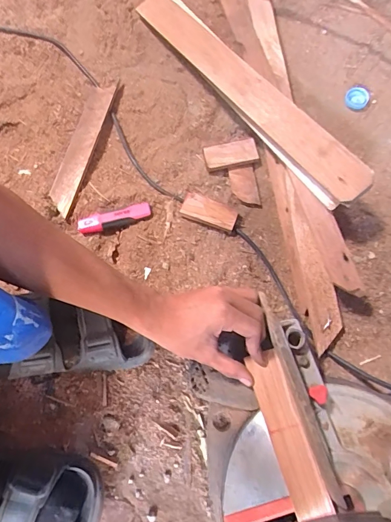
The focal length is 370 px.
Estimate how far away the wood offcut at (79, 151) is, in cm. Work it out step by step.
Edge pixels: (113, 83), (61, 217)
Physical size ≈ 22.0 cm
Size in pixels = sqrt((113 - 61)^2 + (217 - 83)^2) = 144 px
Depth = focal length * physical size / size in pixels = 370 * 22.0 / 144 = 56.5 cm
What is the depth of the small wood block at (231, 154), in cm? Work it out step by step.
Edge pixels: (204, 160), (256, 149)
Physical size ≈ 7.9 cm
Size in pixels = sqrt((256 - 204)^2 + (160 - 149)^2) = 53 px
Depth = focal length * physical size / size in pixels = 370 * 7.9 / 53 = 55.2 cm
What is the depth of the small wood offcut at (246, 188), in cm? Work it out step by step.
Edge pixels: (243, 166), (251, 206)
Physical size ≈ 5.8 cm
Size in pixels = sqrt((251 - 243)^2 + (206 - 166)^2) = 41 px
Depth = focal length * physical size / size in pixels = 370 * 5.8 / 41 = 52.3 cm
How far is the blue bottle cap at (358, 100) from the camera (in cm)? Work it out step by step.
Edge pixels: (344, 98), (370, 98)
Physical size ≈ 3.9 cm
Size in pixels = 370 - 344 = 26 px
Depth = focal length * physical size / size in pixels = 370 * 3.9 / 26 = 55.5 cm
